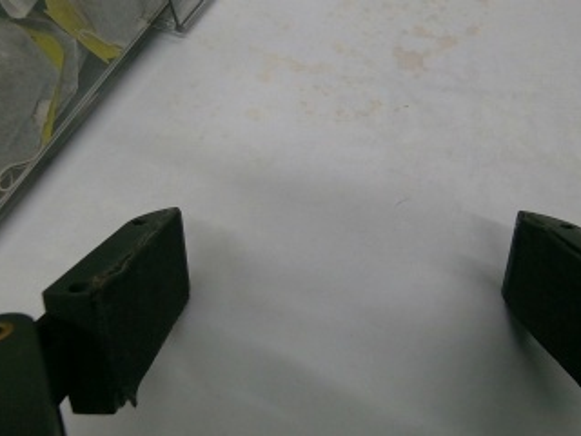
**Is the camera more than 0.3 metres away from the surface at x=489, y=186?**
No.

**the depth at the surface at x=280, y=238?**
0.106 metres.

**How far from the camera would you say the surface at x=175, y=364 is?**
0.088 metres.

**Which is closest to the camera between the surface at x=534, y=409 and the surface at x=362, y=146?**
The surface at x=534, y=409.

**Compute the norm of the vector from the surface at x=362, y=146 to the surface at x=291, y=302.**
0.063 metres.

**How far does the camera sit from the surface at x=178, y=198?**
0.110 metres.

**What's the camera's distance to the surface at x=291, y=302?**
0.092 metres.

